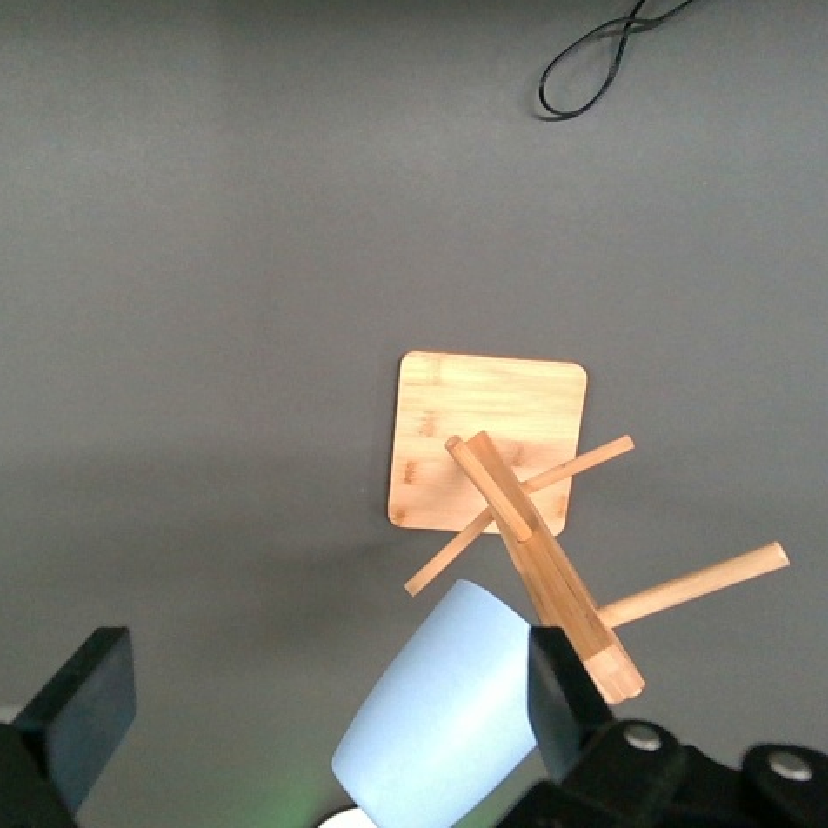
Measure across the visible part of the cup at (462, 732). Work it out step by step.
True size ≈ 7.0 cm
Edges: (384, 671), (512, 771)
Apparent size = √((512 - 384)² + (771 - 671)²) = 162 px
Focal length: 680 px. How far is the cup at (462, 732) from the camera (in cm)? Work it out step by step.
Distance from the camera = focal length × true size / apparent size = 680 × 7.0 / 162 = 29.4 cm
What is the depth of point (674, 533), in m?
0.619
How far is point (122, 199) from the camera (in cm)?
55.1
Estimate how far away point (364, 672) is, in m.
0.655
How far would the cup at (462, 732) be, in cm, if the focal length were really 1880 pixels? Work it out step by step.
Distance from the camera = focal length × true size / apparent size = 1880 × 7.0 / 162 = 81.2 cm
